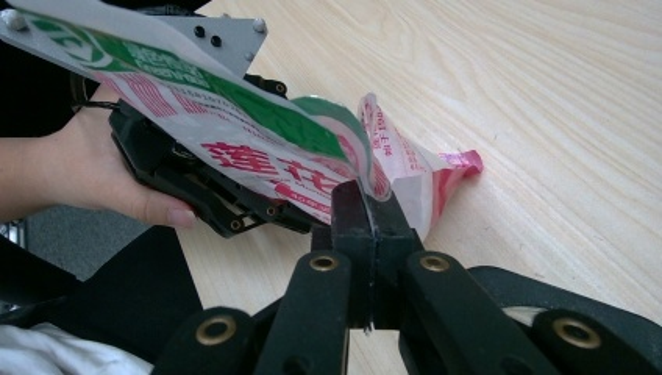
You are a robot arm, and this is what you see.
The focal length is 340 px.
Give the depth of the spot at pixel [508, 182] relative to the camera. No need to be exact.
22 cm
What depth does the camera see the spot at pixel [363, 69] at? No need to be exact.
29 cm
Quick one: the spot at pixel [623, 122] or the spot at pixel [372, 33], which is farther out from the camera?
the spot at pixel [372, 33]
What's the depth of the spot at pixel [470, 61] in this frame? No need to be exact.
27 cm
The spot at pixel [501, 99] or the spot at pixel [63, 325]: which one is farther away from the camera?
the spot at pixel [63, 325]
Length of the straight line joining the spot at pixel [372, 33] and the spot at pixel [63, 325]? No need to be exact.
38 cm
How long would a straight line from the spot at pixel [363, 69] to the spot at pixel [623, 122] be? No need to be exact.
19 cm
